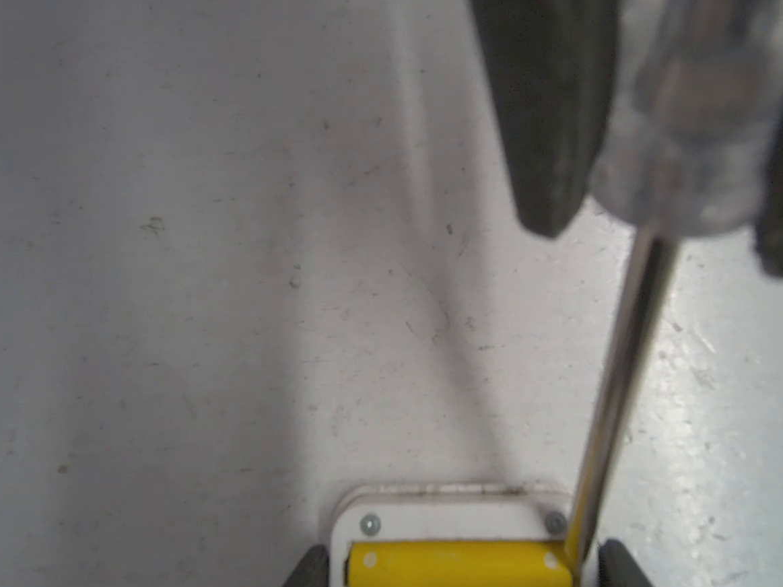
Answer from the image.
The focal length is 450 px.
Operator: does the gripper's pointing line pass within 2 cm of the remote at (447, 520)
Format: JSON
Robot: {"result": true}
